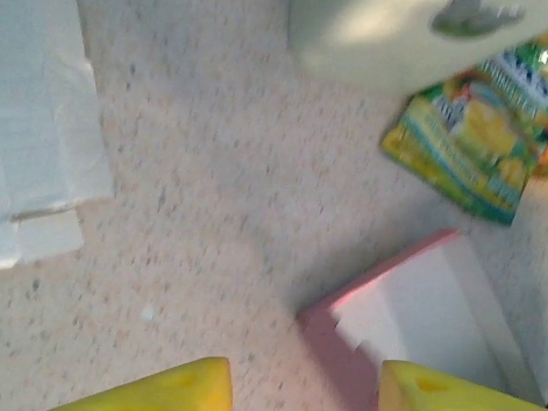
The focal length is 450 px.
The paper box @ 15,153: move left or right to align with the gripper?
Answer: Right.
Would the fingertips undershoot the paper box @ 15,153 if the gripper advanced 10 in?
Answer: No.
